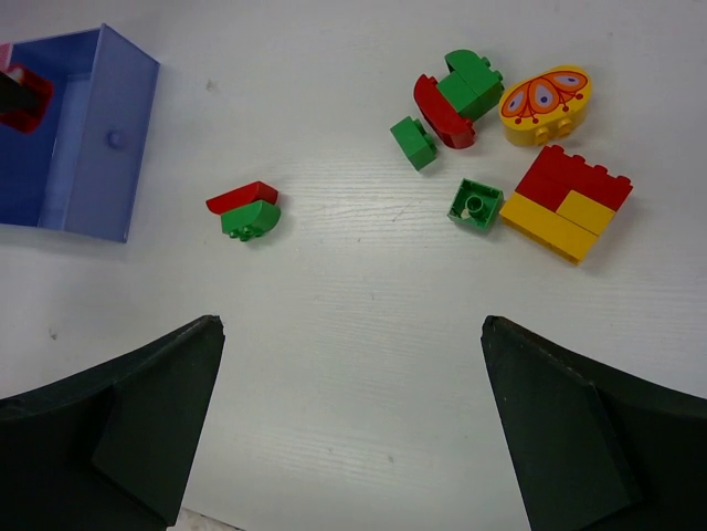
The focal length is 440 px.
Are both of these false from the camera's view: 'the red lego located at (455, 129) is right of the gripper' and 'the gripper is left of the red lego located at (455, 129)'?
No
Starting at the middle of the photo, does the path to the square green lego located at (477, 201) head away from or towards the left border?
Away from
